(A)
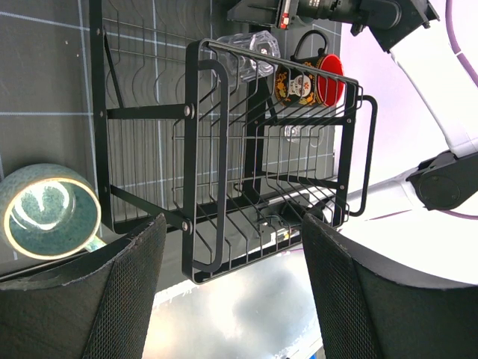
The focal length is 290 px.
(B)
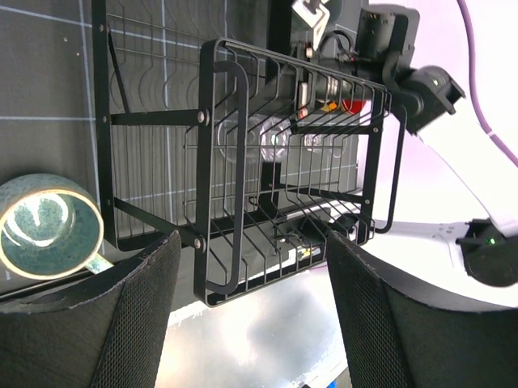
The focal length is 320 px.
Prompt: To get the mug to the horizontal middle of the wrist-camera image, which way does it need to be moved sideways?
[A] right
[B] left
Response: [A]

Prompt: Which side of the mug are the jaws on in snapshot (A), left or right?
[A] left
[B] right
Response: [B]

